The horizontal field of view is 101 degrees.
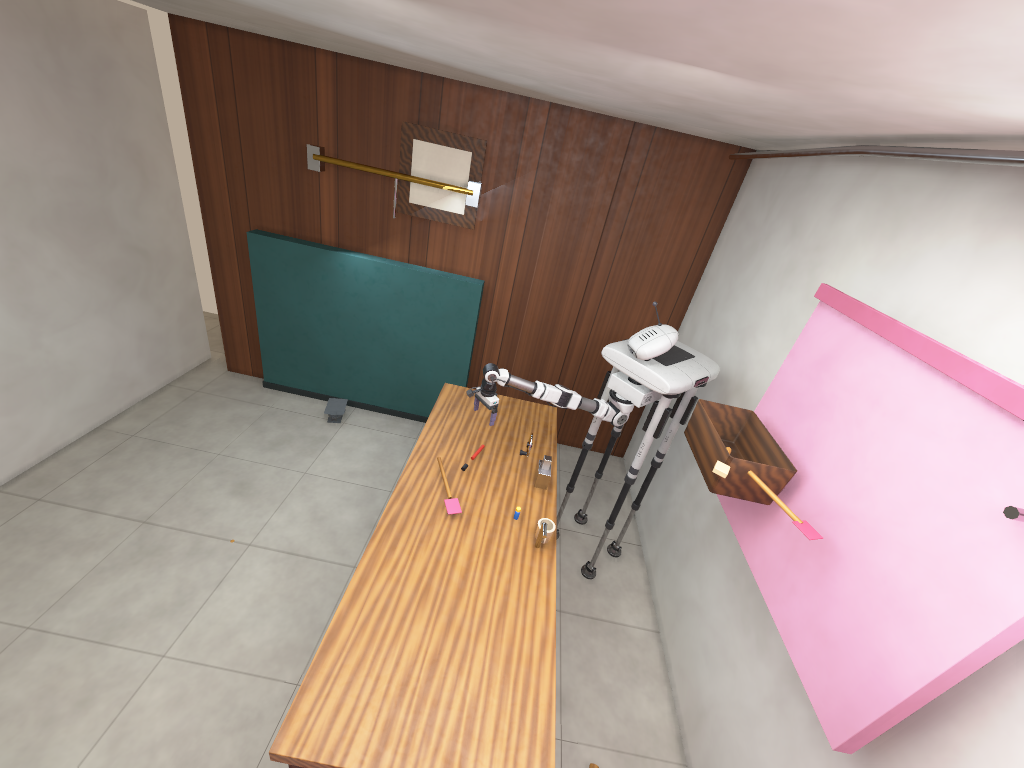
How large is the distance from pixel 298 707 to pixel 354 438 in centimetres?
230.6

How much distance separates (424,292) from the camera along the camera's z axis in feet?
9.997

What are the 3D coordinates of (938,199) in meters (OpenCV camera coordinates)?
(1.303, -0.564, 1.282)

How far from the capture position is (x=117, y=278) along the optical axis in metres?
2.782

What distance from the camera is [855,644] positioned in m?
1.048

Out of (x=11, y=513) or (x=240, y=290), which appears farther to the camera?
(x=240, y=290)

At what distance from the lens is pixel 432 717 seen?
1151 millimetres

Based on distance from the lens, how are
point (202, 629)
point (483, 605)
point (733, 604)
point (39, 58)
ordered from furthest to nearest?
point (39, 58) > point (202, 629) > point (733, 604) > point (483, 605)

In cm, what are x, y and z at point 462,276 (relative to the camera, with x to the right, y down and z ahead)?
(-36.0, -78.2, 305.5)

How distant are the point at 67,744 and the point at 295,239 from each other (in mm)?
2796

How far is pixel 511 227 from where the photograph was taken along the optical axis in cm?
287.3

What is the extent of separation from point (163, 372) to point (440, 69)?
10.062 ft

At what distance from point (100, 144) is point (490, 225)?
7.733ft

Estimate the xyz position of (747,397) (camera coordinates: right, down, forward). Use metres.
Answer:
(1.151, 0.066, 2.052)

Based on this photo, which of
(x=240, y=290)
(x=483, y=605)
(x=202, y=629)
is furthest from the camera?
(x=240, y=290)

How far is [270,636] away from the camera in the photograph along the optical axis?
6.562ft

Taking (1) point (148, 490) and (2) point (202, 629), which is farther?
(1) point (148, 490)

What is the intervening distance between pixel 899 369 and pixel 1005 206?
0.504m

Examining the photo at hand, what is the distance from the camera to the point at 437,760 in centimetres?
107.6

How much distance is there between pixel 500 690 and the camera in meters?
1.239

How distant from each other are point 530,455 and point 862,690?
56.75 inches

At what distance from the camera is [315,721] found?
3.592 ft

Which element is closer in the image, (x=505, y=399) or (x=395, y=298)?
(x=505, y=399)
